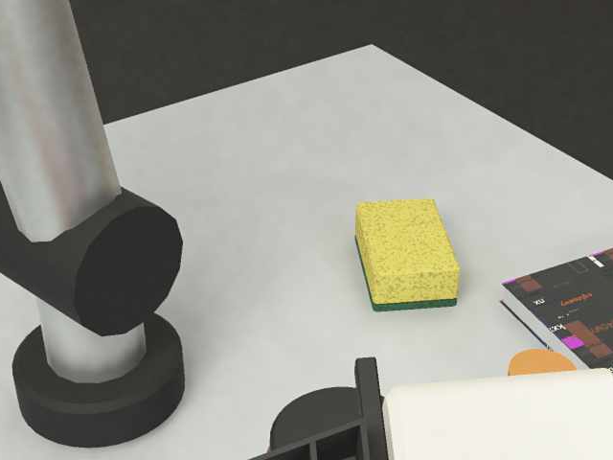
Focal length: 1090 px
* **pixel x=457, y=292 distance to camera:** 75 centimeters
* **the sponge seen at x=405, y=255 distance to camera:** 75 centimeters
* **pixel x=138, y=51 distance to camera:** 280 centimeters
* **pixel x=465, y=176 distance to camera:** 90 centimeters
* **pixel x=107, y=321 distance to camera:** 60 centimeters
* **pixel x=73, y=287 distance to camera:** 57 centimeters
